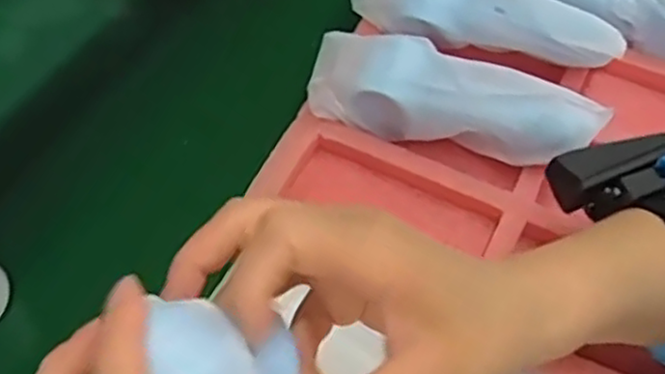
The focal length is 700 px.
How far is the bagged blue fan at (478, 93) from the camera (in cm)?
49.2
